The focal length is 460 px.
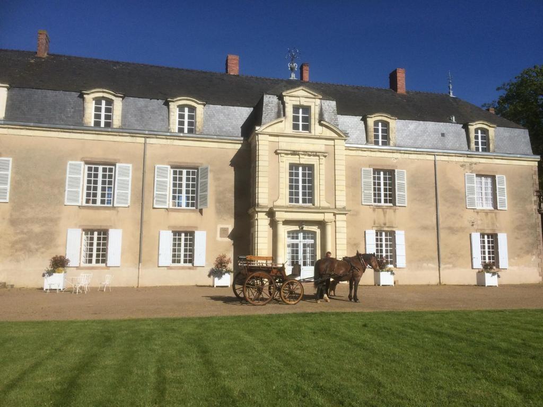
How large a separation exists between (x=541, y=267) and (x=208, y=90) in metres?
15.8

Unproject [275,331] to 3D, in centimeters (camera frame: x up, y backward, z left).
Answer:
(-203, -730, -6)

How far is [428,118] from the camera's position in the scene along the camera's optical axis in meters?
20.2

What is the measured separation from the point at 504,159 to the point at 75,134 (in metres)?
17.3

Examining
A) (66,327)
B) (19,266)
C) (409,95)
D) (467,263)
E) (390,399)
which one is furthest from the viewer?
(409,95)

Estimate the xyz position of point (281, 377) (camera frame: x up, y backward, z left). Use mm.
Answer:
(-1858, -4941, -111)

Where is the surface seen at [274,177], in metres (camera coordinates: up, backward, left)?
(0.95, -16.67, -0.12)

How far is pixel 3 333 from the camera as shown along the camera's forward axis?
7000 mm

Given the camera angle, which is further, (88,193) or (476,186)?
(476,186)

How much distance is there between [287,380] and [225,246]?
12397mm

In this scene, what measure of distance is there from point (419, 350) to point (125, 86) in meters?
15.6

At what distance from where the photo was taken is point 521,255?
63.5ft

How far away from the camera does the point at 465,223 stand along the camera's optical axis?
1902 cm

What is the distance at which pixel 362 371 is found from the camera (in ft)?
16.8

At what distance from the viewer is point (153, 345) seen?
631 cm

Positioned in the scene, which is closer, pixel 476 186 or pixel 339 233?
pixel 339 233

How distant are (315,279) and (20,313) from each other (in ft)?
21.3

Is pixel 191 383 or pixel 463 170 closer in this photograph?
pixel 191 383

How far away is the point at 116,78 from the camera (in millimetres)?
18609

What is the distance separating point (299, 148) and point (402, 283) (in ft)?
21.8

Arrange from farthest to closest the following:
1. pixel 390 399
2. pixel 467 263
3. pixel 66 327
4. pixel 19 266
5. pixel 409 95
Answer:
pixel 409 95, pixel 467 263, pixel 19 266, pixel 66 327, pixel 390 399

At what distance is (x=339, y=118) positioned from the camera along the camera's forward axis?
61.8 feet

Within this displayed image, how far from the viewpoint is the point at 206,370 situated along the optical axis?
5.20m
